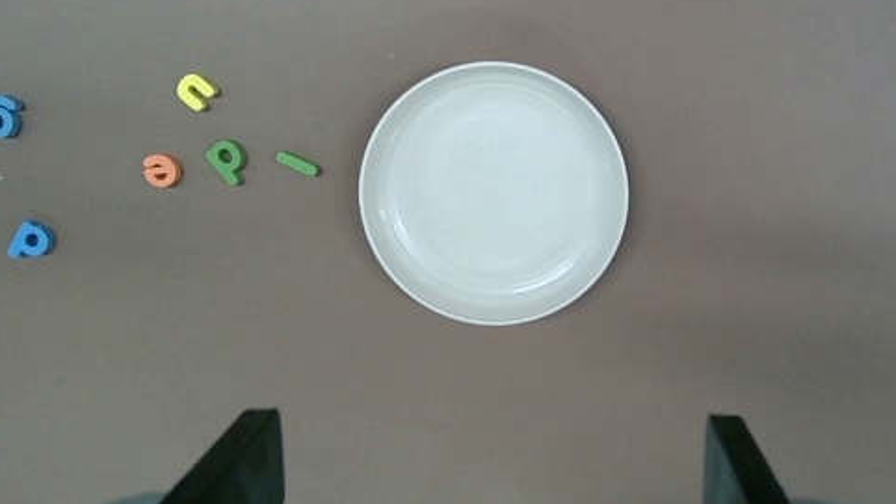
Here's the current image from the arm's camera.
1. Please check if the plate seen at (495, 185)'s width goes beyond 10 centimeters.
Yes.
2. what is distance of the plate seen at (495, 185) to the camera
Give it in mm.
About 550 millimeters.
